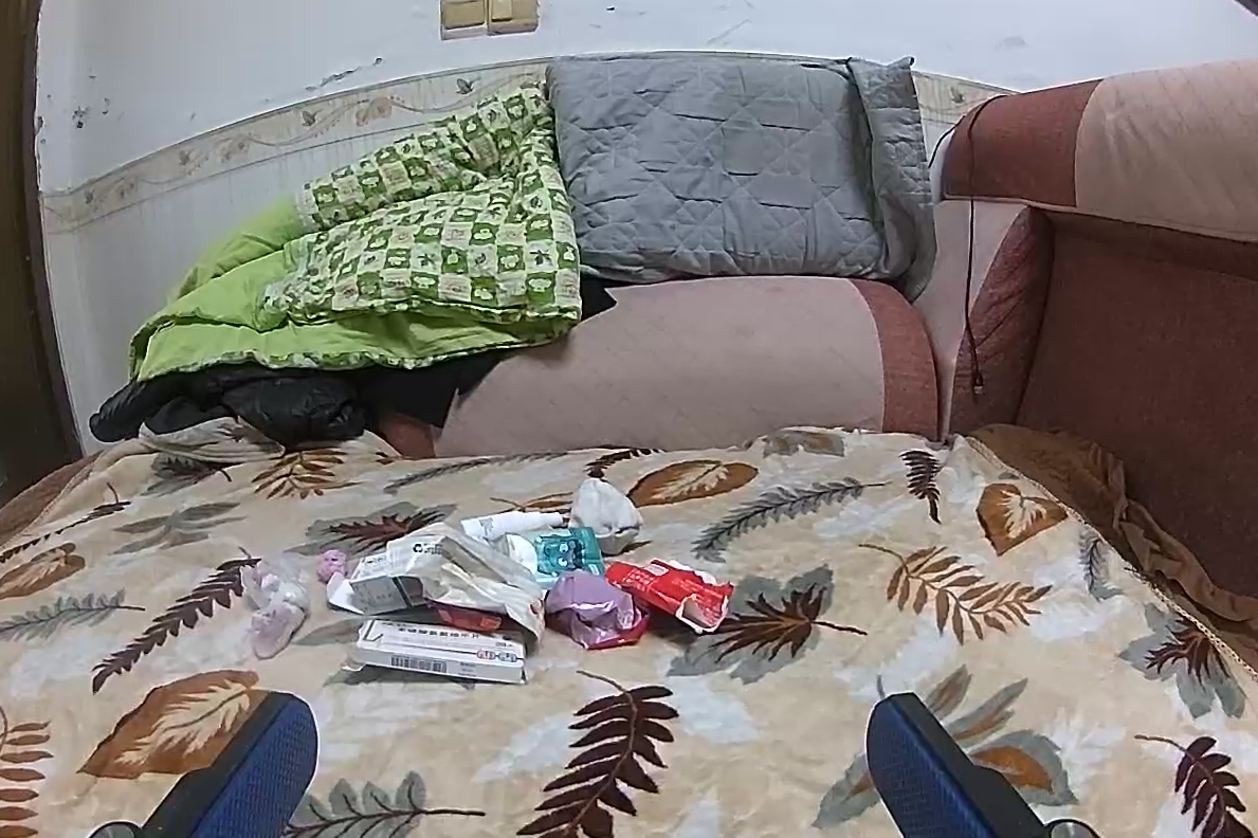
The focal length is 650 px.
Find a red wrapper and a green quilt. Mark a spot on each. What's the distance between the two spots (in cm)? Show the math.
Red wrapper: at (664, 586), depth ≈ 45.2 cm
Green quilt: at (430, 252), depth ≈ 80.5 cm
Offset in the image plane ≈ 48.0 cm
Depth offset = 80.5 − 45.2 = 35.3 cm
Distance = √(offset in the image plane² + depth offset²) = √(48.0² + 35.3²) = 59.6 cm
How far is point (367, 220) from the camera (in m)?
0.888
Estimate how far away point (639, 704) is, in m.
0.384
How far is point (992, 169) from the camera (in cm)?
76.3
